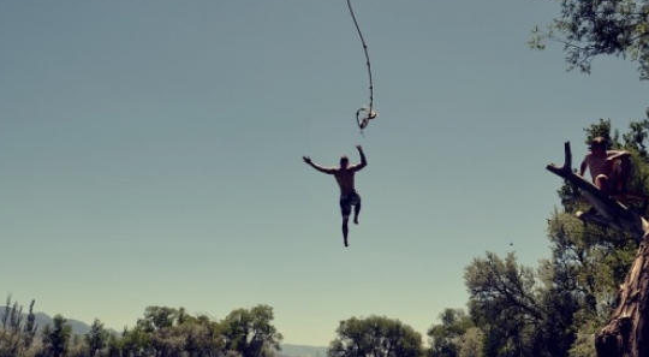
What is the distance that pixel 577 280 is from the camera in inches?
1835

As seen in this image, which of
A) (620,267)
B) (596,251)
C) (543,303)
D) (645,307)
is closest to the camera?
(645,307)

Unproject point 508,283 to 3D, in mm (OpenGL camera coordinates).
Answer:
(15620, -8856, -51103)

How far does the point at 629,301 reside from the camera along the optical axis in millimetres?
4967

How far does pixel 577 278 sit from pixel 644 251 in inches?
1750

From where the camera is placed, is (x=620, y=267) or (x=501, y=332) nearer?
(x=620, y=267)

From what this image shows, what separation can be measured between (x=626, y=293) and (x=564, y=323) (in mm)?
47725

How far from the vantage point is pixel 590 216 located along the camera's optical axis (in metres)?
7.00

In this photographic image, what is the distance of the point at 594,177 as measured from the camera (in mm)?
8649

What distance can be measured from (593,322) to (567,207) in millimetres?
9079

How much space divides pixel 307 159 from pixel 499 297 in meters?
45.2

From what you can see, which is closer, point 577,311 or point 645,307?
point 645,307

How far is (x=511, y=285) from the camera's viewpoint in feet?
168

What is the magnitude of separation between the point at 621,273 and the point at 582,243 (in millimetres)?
11170

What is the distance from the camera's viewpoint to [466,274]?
169ft

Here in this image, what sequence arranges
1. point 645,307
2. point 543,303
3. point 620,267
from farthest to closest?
point 543,303, point 620,267, point 645,307

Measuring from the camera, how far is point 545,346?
50303 millimetres

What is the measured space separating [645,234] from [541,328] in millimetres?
48884

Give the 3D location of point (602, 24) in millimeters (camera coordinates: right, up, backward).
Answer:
(6585, 3643, -14319)

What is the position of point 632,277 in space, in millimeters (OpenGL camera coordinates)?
(2595, -830, -5097)

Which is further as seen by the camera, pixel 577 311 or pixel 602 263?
pixel 577 311

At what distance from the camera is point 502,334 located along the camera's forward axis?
50.9m

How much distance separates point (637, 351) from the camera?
469 cm
